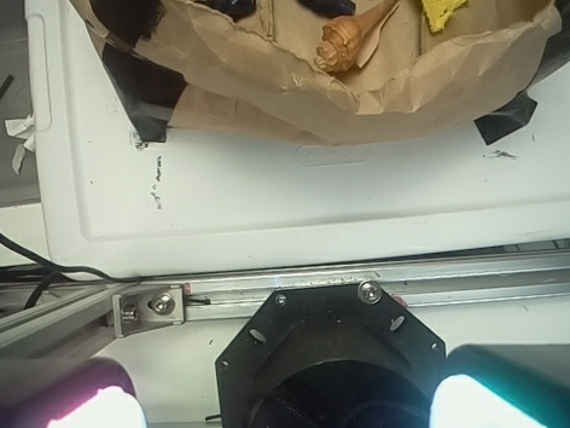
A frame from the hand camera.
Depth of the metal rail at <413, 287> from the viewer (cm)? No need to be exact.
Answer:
29cm
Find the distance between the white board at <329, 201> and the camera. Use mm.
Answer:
290mm
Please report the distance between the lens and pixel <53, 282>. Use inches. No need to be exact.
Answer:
12in
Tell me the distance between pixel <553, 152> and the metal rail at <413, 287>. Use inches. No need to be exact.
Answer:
6in
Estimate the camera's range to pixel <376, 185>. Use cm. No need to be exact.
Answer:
29cm
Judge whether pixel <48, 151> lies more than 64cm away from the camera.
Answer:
no
